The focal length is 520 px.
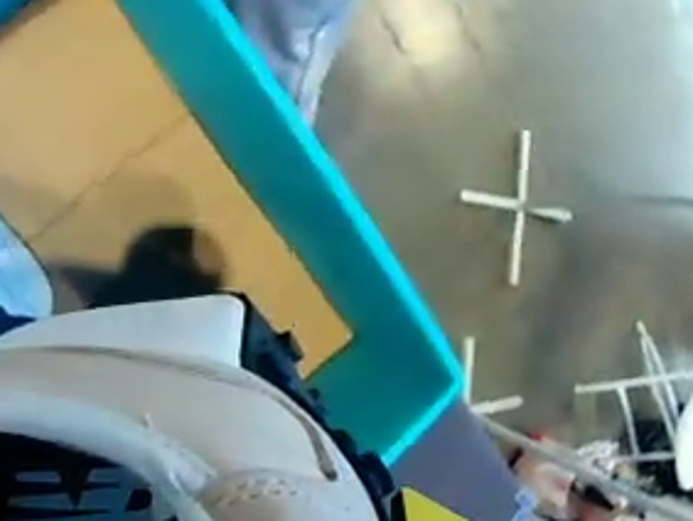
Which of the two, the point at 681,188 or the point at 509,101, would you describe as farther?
the point at 681,188

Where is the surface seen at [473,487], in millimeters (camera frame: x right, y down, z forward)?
(131, 235, 489)

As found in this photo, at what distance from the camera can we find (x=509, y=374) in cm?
154.7

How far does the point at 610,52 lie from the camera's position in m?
1.67

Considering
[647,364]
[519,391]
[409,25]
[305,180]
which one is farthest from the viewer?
[647,364]

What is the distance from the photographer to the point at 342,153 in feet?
4.17

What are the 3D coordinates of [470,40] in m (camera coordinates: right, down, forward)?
(0.358, -0.656, 1.405)

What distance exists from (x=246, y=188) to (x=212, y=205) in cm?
2.7

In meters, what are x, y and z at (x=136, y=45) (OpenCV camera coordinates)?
(-0.146, -0.152, 0.319)

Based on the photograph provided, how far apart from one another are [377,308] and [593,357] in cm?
170.5

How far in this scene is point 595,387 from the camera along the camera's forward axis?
1.65 m

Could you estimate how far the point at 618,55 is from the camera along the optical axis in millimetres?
1692

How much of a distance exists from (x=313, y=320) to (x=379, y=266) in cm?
14.1

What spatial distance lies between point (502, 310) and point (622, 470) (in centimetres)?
103.0

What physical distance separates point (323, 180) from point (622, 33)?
2.02m

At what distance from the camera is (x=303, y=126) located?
0.23 meters

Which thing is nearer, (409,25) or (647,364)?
(409,25)

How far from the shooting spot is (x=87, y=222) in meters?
0.32

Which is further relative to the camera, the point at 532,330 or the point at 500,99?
the point at 532,330

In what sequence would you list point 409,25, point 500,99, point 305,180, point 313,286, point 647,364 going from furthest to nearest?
point 647,364 > point 500,99 > point 409,25 > point 313,286 > point 305,180

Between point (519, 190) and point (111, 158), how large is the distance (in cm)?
136.6

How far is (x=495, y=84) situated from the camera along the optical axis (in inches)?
56.97

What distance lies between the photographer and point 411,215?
4.450 feet
